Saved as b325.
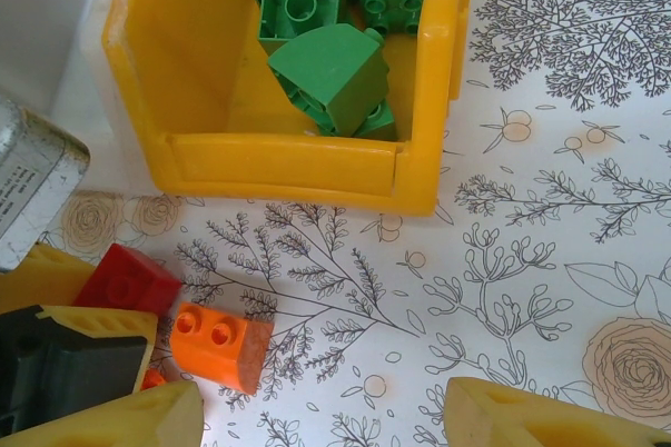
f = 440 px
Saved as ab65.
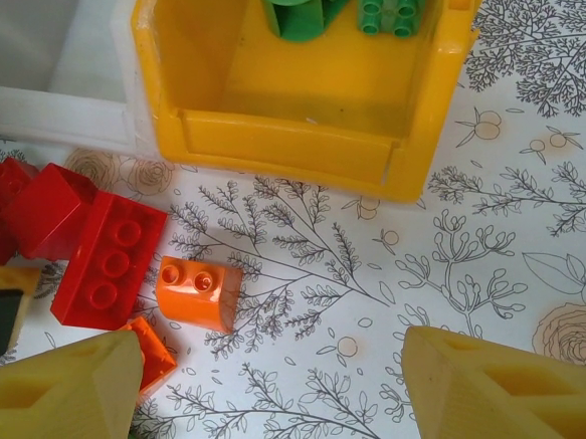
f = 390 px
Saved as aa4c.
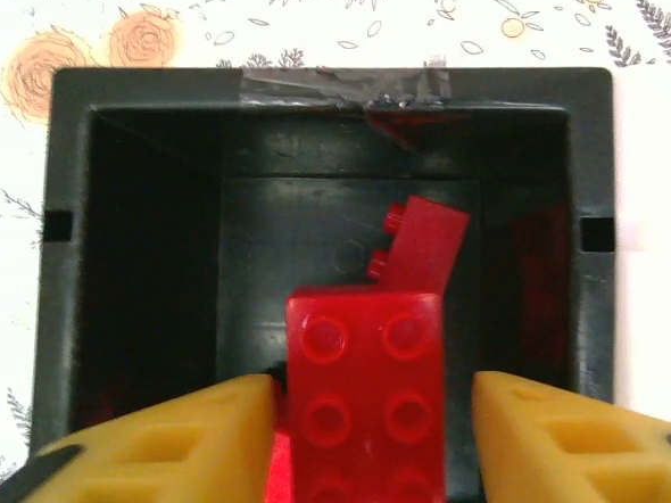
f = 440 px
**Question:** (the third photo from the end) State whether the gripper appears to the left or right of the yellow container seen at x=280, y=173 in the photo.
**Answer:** right

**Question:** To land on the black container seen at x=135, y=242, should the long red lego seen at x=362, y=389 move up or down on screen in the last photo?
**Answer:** up

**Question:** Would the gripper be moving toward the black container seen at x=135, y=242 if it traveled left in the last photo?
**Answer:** yes

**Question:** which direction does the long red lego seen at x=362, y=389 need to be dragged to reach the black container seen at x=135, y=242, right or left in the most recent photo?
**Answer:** left

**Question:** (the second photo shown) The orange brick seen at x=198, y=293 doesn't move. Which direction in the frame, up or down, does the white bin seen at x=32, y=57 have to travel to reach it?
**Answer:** down

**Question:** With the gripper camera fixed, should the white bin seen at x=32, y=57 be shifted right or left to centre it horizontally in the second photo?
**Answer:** right

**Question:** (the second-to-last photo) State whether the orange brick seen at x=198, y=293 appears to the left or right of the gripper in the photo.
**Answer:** left

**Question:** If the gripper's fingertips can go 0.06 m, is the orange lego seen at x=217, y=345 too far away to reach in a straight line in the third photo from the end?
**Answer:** yes

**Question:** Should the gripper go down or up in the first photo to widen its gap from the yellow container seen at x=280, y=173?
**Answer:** down

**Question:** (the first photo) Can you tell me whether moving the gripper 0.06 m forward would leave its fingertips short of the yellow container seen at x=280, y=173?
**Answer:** yes

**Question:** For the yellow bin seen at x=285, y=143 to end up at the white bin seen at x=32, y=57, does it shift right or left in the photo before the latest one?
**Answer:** left

